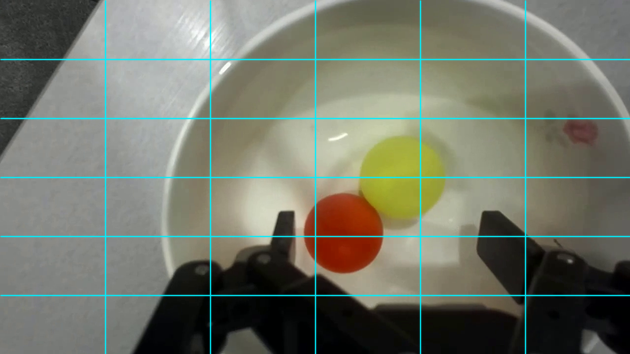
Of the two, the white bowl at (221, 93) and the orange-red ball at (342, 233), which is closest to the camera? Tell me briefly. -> It looks like the white bowl is nearer.
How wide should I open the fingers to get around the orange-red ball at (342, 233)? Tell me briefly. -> 3.9 cm, roughly.
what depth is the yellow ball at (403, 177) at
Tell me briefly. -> It's about 16.3 cm away.
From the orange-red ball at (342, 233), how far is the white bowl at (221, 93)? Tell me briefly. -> Roughly 8.3 cm in a straight line.
